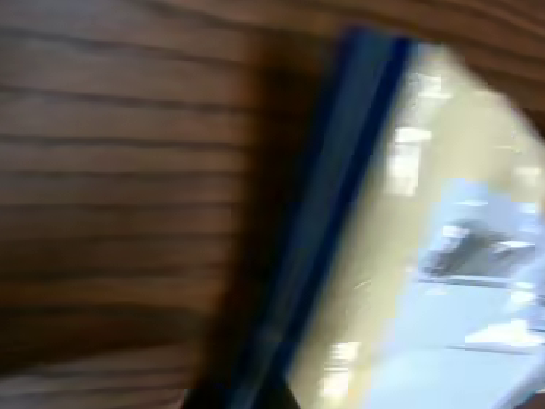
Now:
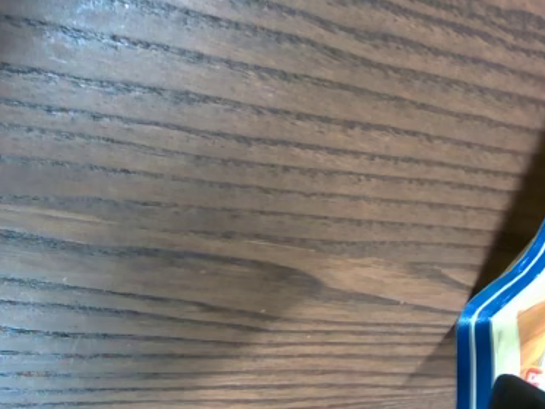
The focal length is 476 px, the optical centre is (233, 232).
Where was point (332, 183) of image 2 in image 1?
[206, 189]
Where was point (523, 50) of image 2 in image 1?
[431, 5]
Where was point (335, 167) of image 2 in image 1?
[206, 168]
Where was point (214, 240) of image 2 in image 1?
[42, 283]
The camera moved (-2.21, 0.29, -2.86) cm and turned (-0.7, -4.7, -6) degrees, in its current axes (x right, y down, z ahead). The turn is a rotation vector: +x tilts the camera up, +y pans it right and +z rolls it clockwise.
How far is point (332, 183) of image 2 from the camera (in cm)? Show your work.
In image 1: (206, 189)
Lens distortion: small
Corrected for the turn = (206, 189) rotated by (0.7, 4.7, 6) degrees = (250, 183)
Disparity in x = 250 - 332 = -82 px
Pixels from centre = 250 - 233 = 17 px
Depth = (focal length × move right - pixels from centre × move ahead) / disparity = (476 × (-2.21) - 17 × (-2.86)) / (-82) = (-1051.96 - (-48.62)) / (-82) = -1003.34 / (-82) = 12.2 cm
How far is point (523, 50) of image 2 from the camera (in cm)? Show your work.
In image 1: (431, 5)
Lens distortion: small
Corrected for the turn = (431, 5) rotated by (0.7, 4.7, 6) degrees = (504, 13)
Disparity in y = 13 - 50 = -37 px
Pixels from centre = 13 - 232 = -219 px
Depth = (focal length × move down - pixels from centre × move ahead) / disparity = (476 × 0.29 - (-219) × (-2.86)) / (-37) = (138.04 - 626.34) / (-37) = -488.3 / (-37) = 13.2 cm
